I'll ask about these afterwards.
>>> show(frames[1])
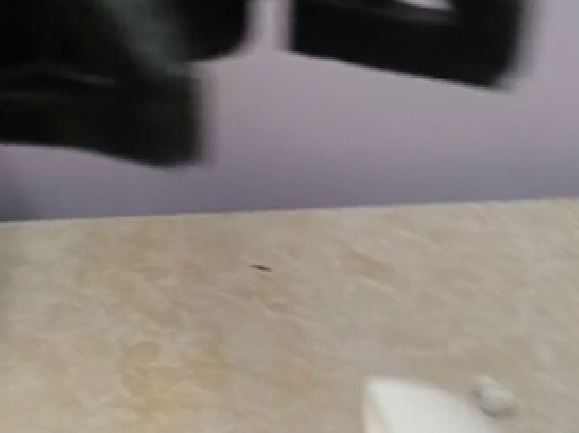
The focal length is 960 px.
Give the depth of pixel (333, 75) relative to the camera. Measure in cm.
78.7
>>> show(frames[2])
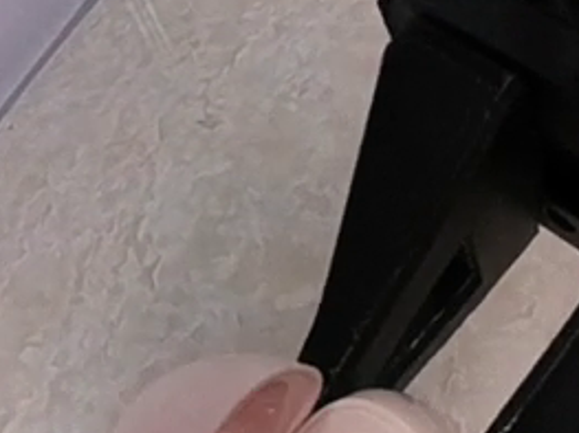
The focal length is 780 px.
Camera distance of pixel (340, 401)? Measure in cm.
10.5
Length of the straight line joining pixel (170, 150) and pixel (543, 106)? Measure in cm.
49.3
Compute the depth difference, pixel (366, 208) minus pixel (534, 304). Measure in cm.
-29.0
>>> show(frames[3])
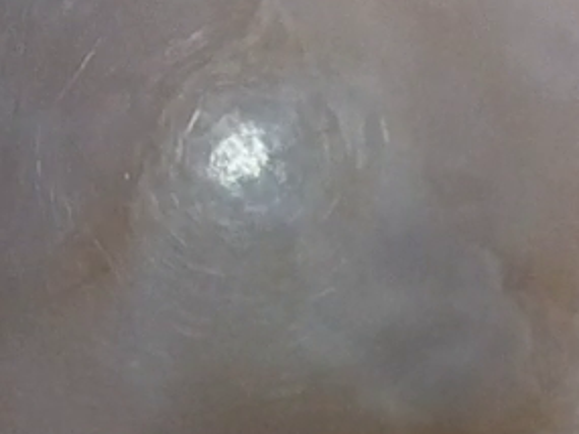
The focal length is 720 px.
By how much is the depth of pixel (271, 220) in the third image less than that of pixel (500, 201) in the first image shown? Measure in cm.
78.7
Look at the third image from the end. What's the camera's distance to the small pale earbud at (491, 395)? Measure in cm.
57.2
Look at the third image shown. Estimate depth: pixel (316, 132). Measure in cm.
8.5
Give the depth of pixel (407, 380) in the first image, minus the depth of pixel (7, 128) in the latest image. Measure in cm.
50.0
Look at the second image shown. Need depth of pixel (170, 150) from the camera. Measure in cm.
58.3
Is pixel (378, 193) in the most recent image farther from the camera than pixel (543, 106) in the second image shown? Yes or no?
no
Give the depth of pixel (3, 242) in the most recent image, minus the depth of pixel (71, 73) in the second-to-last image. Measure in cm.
-61.2
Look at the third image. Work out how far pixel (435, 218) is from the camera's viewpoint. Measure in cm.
8.4
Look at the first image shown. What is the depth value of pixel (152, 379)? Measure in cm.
58.2
